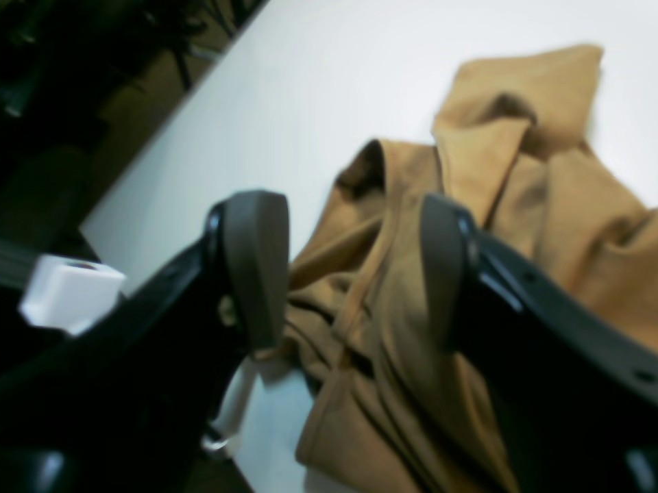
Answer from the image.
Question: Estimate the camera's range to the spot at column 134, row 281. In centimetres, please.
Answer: approximately 38.8 cm

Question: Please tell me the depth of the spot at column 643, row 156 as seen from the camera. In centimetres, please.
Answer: approximately 20.5 cm

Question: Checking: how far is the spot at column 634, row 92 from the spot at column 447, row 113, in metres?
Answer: approximately 0.115 m

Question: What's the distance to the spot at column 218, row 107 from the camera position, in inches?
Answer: approximately 17.8 in

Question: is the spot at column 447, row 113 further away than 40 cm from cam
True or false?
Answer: false

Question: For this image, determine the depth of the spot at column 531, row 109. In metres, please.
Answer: approximately 0.210 m

